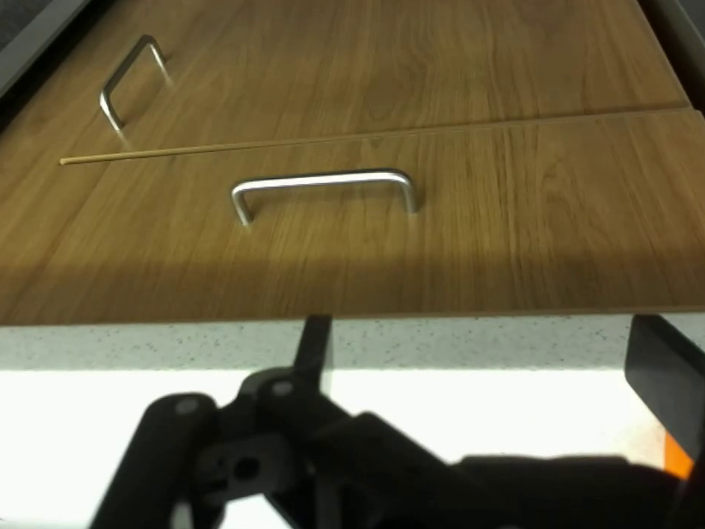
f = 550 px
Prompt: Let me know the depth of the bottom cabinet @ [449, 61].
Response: 16.8 inches.

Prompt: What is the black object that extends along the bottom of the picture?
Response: It is the robot's gripper.

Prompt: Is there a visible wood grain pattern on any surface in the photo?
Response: Yes, a wood grain pattern is visible.

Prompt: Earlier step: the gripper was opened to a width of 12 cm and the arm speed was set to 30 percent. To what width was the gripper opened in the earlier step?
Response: The gripper was opened to a width of 12 cm.

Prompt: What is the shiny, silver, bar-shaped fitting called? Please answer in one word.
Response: Handle

